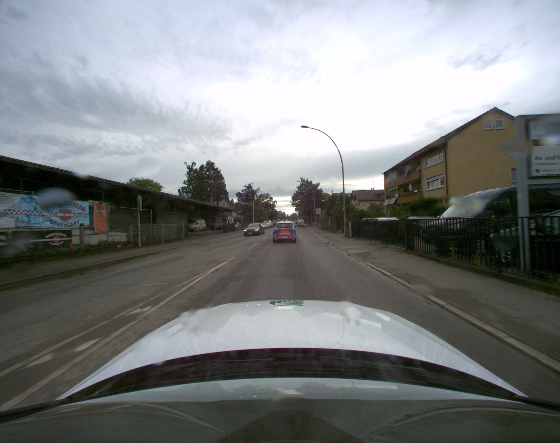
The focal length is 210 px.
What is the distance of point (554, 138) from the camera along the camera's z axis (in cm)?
489

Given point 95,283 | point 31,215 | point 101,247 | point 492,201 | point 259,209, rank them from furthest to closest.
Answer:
1. point 259,209
2. point 101,247
3. point 31,215
4. point 492,201
5. point 95,283

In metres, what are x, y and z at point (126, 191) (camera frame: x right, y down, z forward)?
(-14.50, -2.60, 19.29)

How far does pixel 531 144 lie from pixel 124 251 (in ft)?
54.8

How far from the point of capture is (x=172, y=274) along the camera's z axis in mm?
6327

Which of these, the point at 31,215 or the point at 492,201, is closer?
the point at 492,201

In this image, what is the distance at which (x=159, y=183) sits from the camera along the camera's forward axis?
61.8 meters

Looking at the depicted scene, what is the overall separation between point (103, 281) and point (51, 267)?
393 cm

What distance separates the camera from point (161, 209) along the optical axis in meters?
24.3

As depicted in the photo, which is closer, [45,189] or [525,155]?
[525,155]

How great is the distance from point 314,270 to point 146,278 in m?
4.95

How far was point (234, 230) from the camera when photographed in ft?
117

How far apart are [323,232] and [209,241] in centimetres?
1264

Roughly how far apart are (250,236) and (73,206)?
1406 centimetres

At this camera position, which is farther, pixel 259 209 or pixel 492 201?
pixel 259 209

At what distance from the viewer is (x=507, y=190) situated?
24.0ft

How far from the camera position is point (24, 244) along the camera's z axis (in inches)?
309

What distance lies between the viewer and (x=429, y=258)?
7097 mm

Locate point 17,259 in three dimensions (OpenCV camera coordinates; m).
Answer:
(-9.77, 1.41, 7.69)

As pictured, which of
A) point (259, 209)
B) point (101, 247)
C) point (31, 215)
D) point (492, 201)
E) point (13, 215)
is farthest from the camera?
point (259, 209)

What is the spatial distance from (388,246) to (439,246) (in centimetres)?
391

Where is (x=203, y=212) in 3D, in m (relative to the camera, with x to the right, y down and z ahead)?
(-14.94, -1.45, 39.02)

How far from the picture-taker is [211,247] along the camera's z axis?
13538 millimetres
